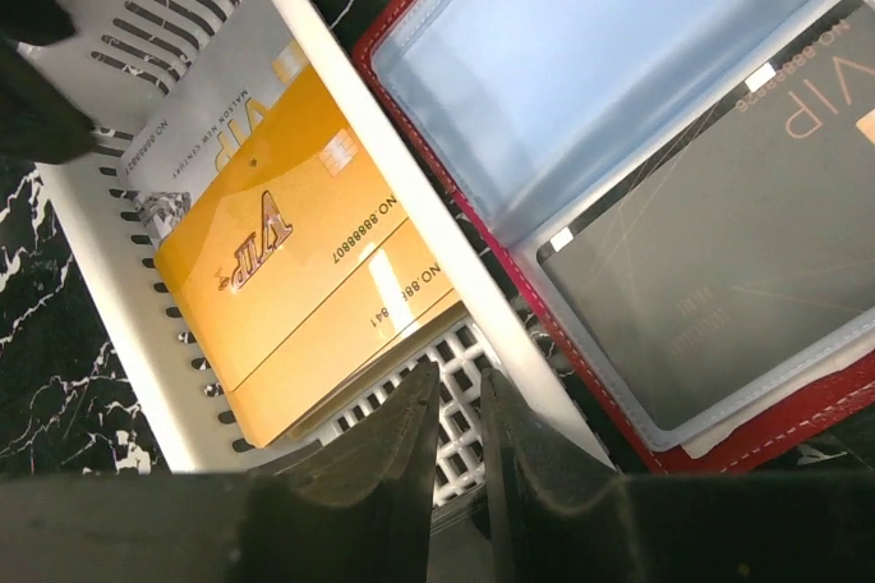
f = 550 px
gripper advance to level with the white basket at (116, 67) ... 3.8 inches
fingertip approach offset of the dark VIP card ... 0.4 inches
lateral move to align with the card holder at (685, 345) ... 2.1 inches to the right
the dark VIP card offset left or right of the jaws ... 2.9 inches to the right
